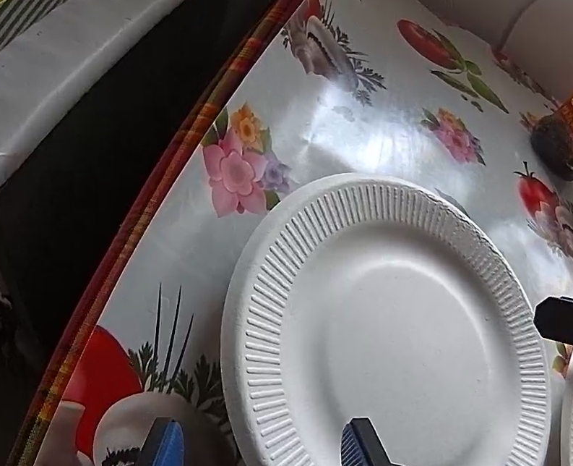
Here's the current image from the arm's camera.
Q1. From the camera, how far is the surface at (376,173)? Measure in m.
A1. 0.242 m

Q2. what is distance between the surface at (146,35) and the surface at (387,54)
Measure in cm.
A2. 18.0 cm

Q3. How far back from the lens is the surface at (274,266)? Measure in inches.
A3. 6.6 in

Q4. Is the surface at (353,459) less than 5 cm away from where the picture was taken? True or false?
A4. False

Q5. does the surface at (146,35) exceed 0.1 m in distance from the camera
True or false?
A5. True

